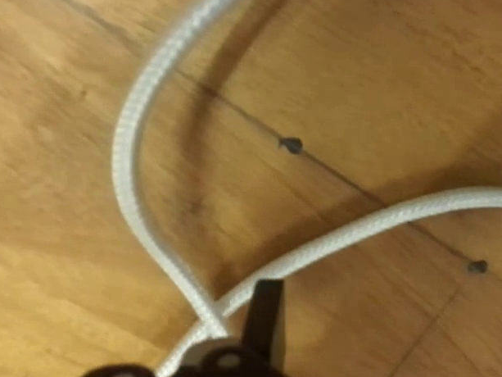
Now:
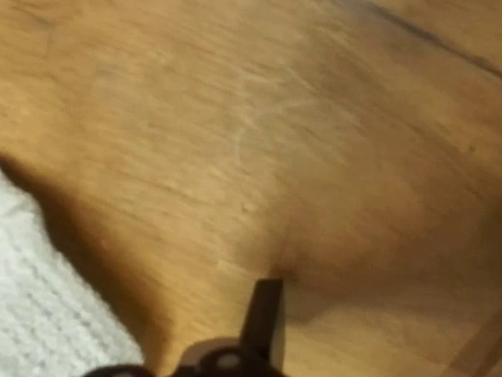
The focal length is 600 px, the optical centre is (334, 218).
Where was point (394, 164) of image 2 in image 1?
[7, 99]
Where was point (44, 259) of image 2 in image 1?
out of view
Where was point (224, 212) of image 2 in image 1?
out of view
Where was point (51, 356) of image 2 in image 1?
out of view
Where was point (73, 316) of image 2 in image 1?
out of view
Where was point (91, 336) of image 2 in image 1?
out of view
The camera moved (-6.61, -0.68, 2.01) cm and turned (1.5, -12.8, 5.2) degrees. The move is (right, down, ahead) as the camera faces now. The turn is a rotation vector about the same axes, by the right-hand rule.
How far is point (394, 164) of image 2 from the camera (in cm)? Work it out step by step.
Match in image 1: (7, 99)
Lens distortion: small
With the camera's turn undone = (7, 99) rotated by (-1.5, 12.8, -5.2) degrees = (158, 147)
Parallax in x = 158 - 394 = -236 px
Pixels from centre = 158 - 334 = -176 px
Depth = (focal length × move right - pixels from centre × move ahead) / parallax = (600 × (-6.61) - (-176) × 2.01) / (-236) = (-3966 - (-353.76)) / (-236) = -3612.24 / (-236) = 15.3 cm
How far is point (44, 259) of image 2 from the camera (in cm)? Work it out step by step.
Match in image 1: out of view, so can't triangulate
Depth ≈ 15.1 cm
